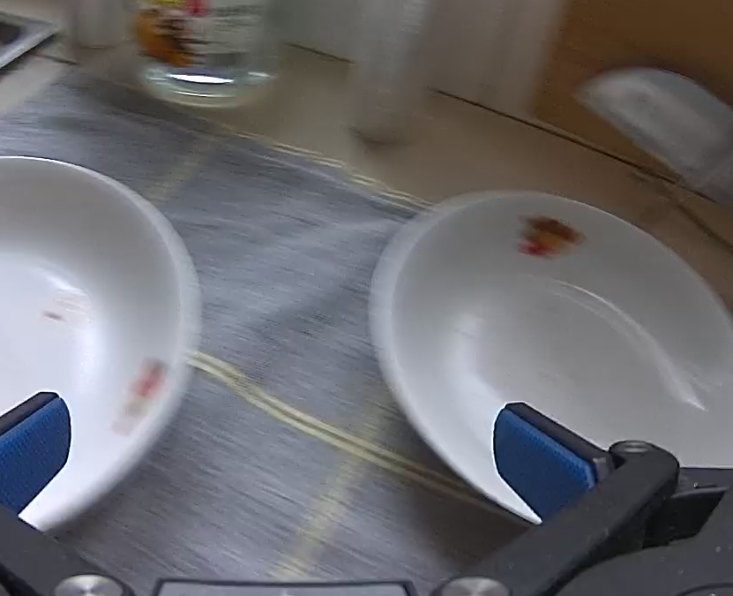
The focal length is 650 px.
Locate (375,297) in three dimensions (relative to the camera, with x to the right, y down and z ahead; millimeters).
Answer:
(4, 0, 298)

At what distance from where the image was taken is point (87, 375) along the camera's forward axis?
0.240 metres

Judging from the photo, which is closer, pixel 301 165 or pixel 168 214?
pixel 168 214

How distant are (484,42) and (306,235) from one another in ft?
0.651

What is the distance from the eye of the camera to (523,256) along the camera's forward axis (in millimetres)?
321

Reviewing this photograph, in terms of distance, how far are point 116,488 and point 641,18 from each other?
32.0 cm

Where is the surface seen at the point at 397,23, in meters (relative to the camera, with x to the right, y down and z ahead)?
(0.019, -0.148, 0.337)

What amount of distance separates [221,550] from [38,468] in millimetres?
115

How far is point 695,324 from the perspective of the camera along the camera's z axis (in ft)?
0.977

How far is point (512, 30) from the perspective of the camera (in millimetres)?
395

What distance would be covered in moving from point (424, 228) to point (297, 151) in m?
0.106

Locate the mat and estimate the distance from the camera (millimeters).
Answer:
(272, 264), 297 millimeters

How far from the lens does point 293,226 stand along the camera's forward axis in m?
0.317

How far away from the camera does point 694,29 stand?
28.8cm

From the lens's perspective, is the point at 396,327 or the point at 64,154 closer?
the point at 396,327

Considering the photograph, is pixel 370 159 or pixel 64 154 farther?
pixel 370 159

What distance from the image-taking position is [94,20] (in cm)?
39.5

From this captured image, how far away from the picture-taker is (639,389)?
288mm
